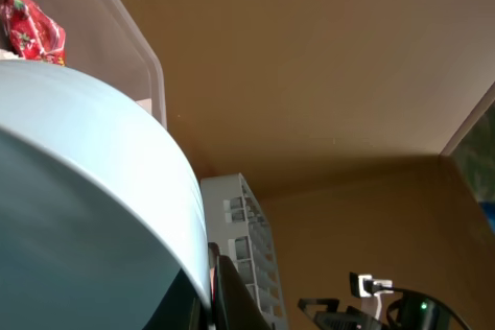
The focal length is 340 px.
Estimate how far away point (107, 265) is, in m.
0.13
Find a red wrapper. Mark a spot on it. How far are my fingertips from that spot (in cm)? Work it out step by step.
Where the fingertips would meet: at (208, 272), depth ≈ 9.5 cm
Red wrapper: at (36, 32), depth ≈ 31.3 cm
Ahead = object depth − fingertip depth = 31.3 − 9.5 = 21.8 cm
Right of the fingertips ≈ -16.3 cm
Down from the fingertips ≈ -14.5 cm
Straight-line distance = √(ahead² + right² + down²) = √(21.8² + (-16.3)² + (-14.5)²) = 30.8 cm
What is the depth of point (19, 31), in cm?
30.5
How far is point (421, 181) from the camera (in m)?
1.21
